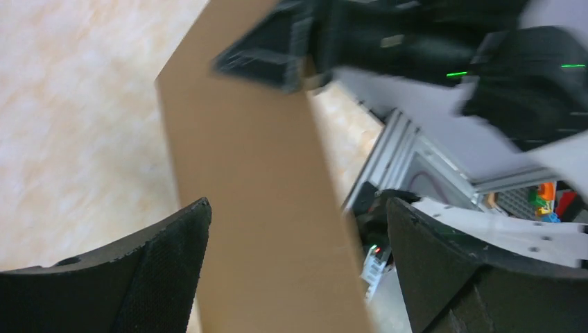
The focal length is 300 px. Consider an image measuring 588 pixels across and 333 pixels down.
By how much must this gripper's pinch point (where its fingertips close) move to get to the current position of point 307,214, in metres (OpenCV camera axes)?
(0.007, 0.021, 0.104)

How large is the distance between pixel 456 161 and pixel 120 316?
2.647 feet

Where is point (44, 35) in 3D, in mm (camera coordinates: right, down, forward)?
(-373, -191, 434)

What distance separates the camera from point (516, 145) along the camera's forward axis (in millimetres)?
230

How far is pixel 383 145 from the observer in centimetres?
66.6

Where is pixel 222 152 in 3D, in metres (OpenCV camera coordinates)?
(-0.086, -0.015, 0.339)

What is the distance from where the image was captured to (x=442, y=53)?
0.224 meters

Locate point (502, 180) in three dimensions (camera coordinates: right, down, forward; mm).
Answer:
(484, 34, 706)

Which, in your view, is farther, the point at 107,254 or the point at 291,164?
the point at 291,164

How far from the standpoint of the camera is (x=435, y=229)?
0.329 feet

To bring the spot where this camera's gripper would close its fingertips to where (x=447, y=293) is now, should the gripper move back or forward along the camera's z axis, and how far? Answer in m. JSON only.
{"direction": "back", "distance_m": 0.062}

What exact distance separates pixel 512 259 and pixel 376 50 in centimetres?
19.6

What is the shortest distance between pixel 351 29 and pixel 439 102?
492 millimetres

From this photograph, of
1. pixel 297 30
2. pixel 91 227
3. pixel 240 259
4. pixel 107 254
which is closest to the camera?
pixel 107 254

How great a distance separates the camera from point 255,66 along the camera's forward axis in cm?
24.8

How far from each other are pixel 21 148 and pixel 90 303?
0.461 m

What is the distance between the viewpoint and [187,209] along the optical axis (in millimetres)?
123

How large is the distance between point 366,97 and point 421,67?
49.0 cm

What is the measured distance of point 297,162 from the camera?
255 mm

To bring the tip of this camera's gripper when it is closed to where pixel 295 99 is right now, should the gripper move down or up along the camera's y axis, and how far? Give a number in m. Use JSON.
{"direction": "up", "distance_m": 0.075}

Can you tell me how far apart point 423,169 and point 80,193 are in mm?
659

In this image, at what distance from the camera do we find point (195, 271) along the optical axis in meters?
0.125

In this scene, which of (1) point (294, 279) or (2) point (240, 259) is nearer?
(1) point (294, 279)

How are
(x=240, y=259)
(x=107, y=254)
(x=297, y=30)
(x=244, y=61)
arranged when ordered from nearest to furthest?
(x=107, y=254) < (x=297, y=30) < (x=244, y=61) < (x=240, y=259)

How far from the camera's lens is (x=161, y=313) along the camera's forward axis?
3.70 inches

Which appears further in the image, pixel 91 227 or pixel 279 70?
pixel 91 227

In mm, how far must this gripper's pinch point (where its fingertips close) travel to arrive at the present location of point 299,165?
106
